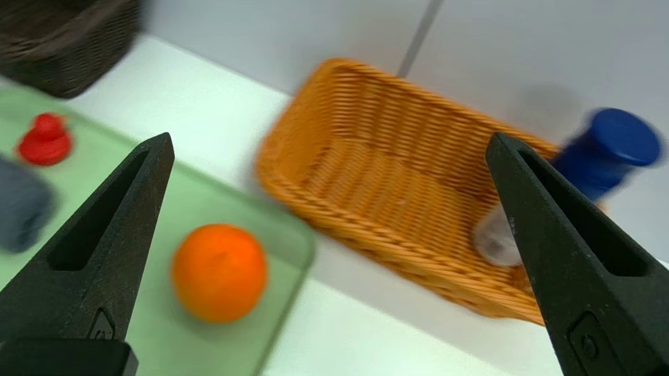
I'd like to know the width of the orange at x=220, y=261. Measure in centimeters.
7.0
